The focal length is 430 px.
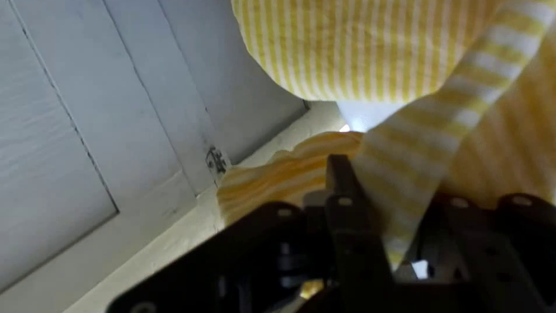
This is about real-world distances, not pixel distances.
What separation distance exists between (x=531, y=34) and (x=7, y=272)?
0.48m

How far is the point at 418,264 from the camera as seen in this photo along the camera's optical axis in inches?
4.18

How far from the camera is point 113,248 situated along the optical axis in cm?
50.8

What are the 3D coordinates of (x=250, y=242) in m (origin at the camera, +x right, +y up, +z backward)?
(-0.007, -0.021, -0.107)

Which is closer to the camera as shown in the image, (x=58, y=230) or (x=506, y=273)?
(x=506, y=273)

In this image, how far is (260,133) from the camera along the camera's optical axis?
0.72 m

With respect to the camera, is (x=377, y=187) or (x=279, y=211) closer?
(x=279, y=211)

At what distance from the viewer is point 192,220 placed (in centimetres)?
59.2

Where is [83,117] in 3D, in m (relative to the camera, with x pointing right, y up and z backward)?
(-0.226, 0.045, -0.494)

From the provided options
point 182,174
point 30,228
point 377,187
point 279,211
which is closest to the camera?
point 279,211

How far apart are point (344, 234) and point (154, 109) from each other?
0.51m

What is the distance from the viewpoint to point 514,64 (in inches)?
5.17

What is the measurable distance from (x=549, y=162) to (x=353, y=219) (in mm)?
71

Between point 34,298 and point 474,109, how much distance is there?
0.47m

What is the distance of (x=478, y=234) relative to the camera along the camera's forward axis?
106 mm

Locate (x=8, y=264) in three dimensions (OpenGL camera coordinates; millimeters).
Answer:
(-267, -107, -429)

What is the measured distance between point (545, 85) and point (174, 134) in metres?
0.50

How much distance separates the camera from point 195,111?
0.62 metres

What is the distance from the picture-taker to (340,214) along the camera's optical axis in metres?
0.12

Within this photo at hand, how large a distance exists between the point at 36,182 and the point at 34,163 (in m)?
0.02

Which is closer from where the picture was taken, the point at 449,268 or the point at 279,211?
the point at 449,268

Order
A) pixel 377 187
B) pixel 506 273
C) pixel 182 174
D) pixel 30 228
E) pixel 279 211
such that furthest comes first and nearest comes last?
pixel 182 174
pixel 30 228
pixel 377 187
pixel 279 211
pixel 506 273

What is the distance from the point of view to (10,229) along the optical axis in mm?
432
